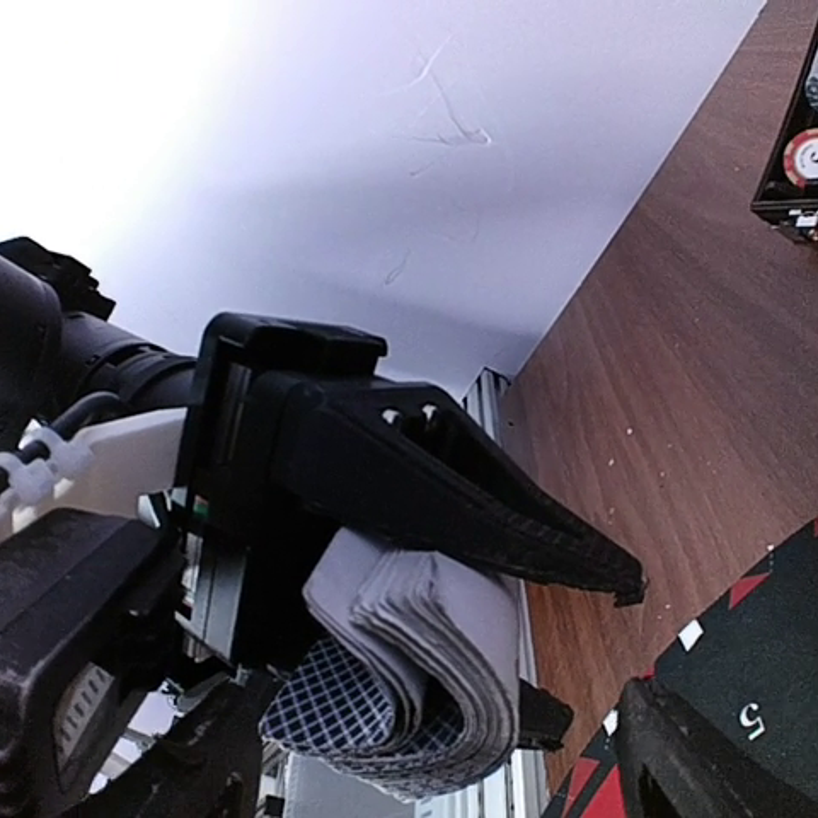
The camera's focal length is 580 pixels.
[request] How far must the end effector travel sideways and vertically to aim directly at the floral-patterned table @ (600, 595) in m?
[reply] I don't see the floral-patterned table anywhere in the frame.
